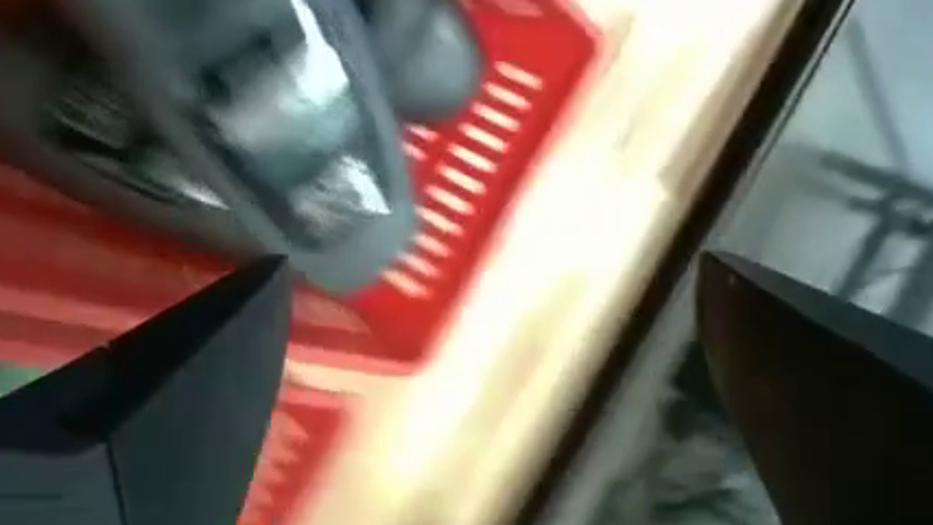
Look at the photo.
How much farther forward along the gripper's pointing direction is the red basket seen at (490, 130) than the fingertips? 0.108 m
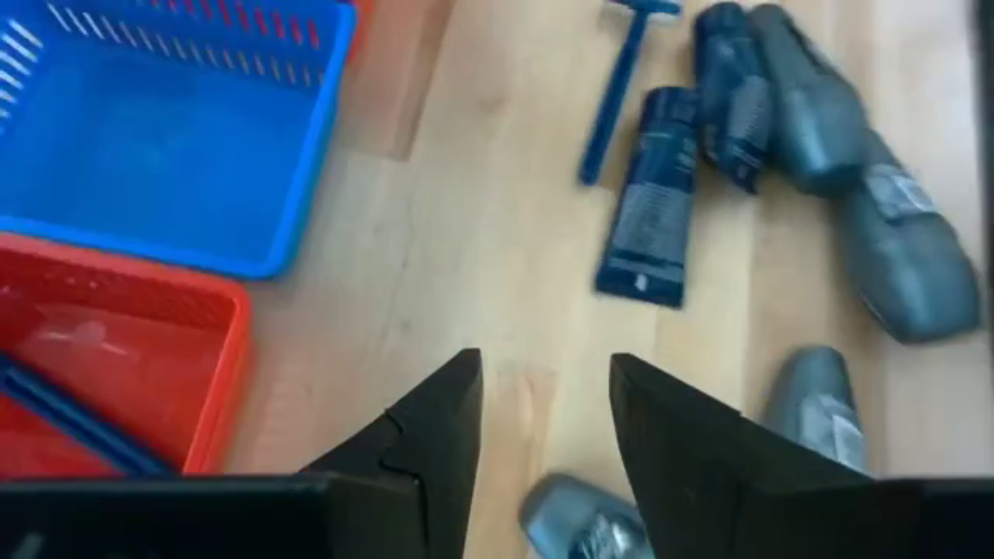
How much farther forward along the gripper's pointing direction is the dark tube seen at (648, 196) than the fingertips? 0.139 m
